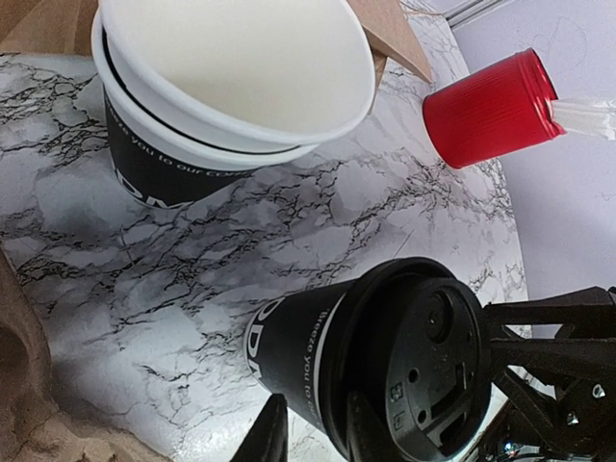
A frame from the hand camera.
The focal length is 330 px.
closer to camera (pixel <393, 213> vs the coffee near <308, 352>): coffee near <308, 352>
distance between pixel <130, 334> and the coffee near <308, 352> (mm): 104
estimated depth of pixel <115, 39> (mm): 51
